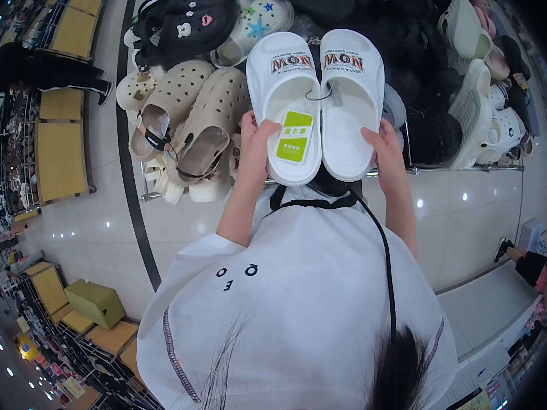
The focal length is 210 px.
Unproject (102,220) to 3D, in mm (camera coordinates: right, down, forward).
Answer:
(-1719, 161, 1609)

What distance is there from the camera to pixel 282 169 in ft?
0.994

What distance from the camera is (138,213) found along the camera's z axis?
1.535 metres

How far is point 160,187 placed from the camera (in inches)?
18.86

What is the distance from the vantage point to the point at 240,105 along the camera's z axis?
0.414m

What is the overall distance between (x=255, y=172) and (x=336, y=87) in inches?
7.59

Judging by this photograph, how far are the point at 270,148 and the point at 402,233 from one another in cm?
24.1

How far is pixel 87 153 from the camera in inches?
56.07

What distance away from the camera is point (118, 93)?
39.1 cm

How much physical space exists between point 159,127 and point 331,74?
15.09 inches

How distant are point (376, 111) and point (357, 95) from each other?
0.054 m

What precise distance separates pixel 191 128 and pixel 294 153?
22.8 cm

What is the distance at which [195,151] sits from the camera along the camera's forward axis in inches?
16.83

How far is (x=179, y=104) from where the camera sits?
0.379m

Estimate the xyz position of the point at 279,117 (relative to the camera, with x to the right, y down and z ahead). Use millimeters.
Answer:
(12, -133, 303)

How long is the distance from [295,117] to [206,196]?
0.909 ft

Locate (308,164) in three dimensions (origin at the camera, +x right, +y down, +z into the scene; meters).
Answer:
(0.052, -0.060, 0.305)

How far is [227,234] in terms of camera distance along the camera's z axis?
329mm
